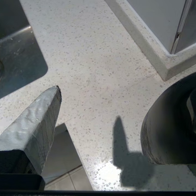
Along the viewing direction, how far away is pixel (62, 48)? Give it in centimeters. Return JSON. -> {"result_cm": 34.9}
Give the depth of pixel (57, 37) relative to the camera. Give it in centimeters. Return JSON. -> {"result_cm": 36.1}
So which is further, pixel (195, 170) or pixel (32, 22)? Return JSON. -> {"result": "pixel (32, 22)"}
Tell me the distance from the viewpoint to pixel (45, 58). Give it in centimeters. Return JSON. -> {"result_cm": 34.9}
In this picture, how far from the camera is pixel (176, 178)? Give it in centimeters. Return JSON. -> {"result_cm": 23.1}
